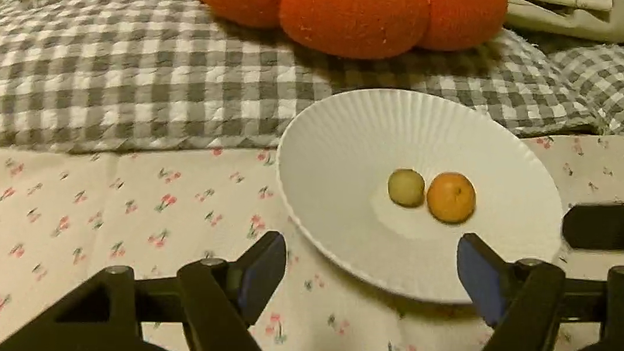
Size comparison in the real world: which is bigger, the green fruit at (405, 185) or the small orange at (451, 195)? The small orange
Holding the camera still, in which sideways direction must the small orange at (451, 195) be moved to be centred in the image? Left
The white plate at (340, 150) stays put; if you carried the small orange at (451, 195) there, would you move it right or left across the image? Left
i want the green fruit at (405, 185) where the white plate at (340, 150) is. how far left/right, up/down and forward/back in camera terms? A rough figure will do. Left: 48 mm; up: 25 mm; forward: 15 mm
